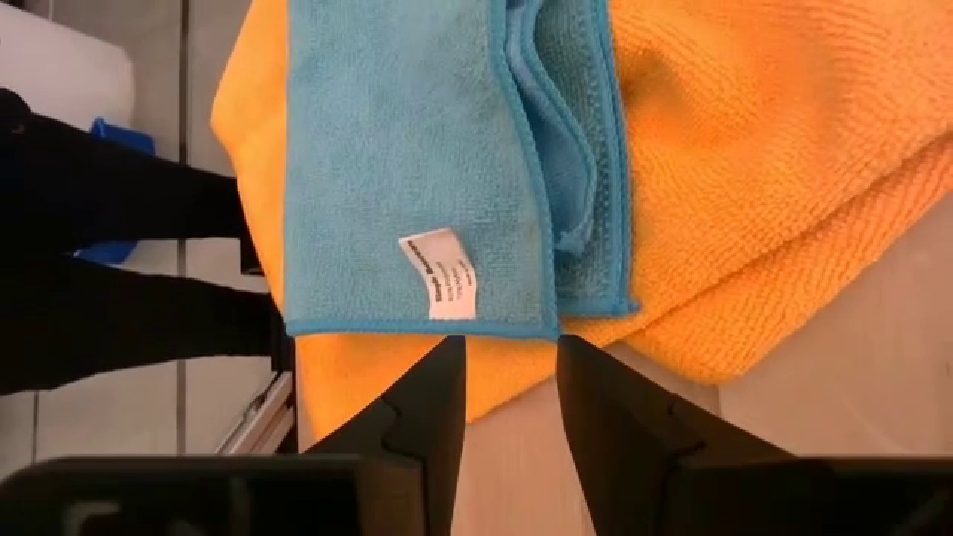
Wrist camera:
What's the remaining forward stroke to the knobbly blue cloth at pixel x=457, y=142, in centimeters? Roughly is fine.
around 7 cm
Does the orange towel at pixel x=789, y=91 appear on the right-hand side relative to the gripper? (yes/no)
yes
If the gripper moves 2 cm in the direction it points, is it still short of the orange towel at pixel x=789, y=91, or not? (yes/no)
yes
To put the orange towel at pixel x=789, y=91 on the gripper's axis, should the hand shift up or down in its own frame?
up
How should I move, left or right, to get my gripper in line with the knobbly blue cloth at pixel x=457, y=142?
left
